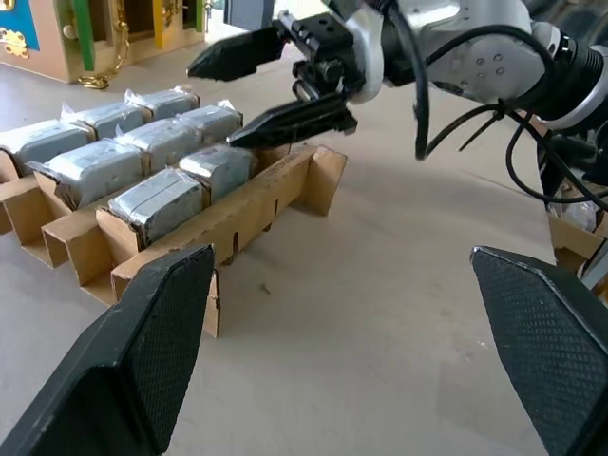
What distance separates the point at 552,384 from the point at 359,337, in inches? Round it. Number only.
6
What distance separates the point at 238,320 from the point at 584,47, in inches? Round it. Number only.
12
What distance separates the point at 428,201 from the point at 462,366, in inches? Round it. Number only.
7
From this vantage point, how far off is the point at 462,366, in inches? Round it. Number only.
8
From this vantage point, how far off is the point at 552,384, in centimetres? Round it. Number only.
7
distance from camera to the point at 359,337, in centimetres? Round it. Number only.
21
